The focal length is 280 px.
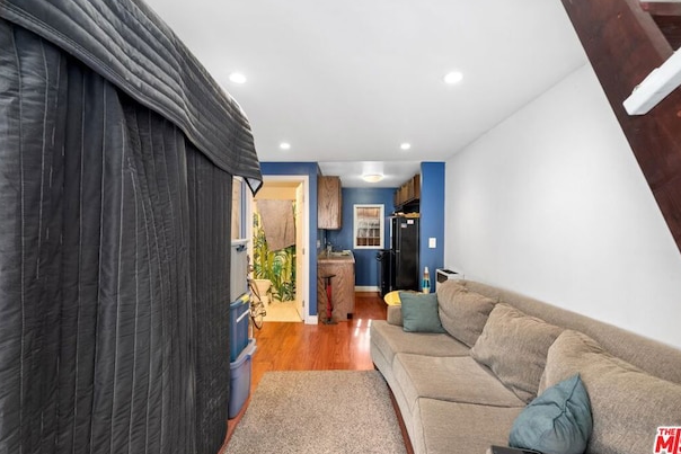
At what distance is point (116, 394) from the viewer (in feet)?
2.39

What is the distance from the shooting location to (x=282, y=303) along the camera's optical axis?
5.16 m

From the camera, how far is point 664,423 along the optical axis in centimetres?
89

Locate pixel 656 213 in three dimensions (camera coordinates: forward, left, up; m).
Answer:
(1.23, -1.45, 0.06)

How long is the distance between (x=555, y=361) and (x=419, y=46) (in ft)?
5.74

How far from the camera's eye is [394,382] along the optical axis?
2.03 m

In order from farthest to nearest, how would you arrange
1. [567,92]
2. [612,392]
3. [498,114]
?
[498,114] > [567,92] > [612,392]

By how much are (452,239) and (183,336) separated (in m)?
3.35

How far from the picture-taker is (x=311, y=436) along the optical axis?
72.6 inches

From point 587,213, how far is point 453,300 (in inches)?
45.7

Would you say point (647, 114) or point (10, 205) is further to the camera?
point (647, 114)

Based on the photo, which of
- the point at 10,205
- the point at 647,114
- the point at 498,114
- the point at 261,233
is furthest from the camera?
the point at 261,233

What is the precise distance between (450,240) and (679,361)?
269cm

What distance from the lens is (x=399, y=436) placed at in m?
1.84

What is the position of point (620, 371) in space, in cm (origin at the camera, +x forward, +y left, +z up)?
(109, -113, -58)

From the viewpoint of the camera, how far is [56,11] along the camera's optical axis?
0.54 metres

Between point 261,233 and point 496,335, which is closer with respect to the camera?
point 496,335

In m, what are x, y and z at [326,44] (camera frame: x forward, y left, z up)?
(1.53, 0.07, 1.01)

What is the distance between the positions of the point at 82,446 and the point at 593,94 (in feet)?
8.45

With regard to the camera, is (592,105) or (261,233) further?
(261,233)

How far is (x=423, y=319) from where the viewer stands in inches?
97.3

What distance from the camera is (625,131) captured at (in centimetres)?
66

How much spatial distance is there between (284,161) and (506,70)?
3.05 metres
